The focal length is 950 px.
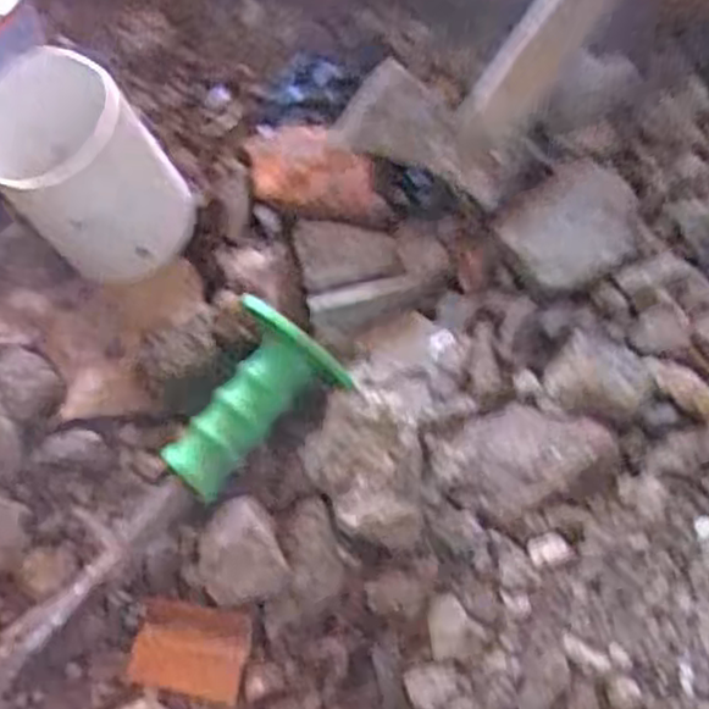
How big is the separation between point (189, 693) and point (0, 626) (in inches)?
4.23

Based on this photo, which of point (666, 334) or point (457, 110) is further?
point (457, 110)

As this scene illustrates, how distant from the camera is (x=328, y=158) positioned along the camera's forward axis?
1.853ft

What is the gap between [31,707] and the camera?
0.486 meters

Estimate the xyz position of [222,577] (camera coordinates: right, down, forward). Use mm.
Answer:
(-65, 109, 471)

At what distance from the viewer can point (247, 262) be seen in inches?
22.10

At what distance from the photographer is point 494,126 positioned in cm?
56.9

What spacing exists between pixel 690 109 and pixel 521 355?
0.217 meters

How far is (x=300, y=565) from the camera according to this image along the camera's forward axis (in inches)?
18.61

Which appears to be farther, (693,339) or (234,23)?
(234,23)

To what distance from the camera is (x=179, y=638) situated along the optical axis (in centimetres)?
48.5

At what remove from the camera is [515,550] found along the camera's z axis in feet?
1.534

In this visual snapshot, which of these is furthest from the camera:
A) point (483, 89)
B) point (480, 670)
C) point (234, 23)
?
point (234, 23)

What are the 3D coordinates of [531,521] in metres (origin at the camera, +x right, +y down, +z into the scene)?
(0.087, 0.082, 0.469)

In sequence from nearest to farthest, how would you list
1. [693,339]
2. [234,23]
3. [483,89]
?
[693,339] < [483,89] < [234,23]

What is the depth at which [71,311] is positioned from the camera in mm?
555

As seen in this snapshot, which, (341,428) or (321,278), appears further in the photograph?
(321,278)

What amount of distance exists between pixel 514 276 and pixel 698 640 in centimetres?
21.5

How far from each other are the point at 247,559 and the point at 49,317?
196 millimetres

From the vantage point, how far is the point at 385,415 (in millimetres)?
466

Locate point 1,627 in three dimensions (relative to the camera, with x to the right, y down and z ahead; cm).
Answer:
(-18.1, 14.1, 49.7)

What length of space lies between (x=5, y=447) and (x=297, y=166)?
230mm

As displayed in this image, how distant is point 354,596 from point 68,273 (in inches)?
10.07
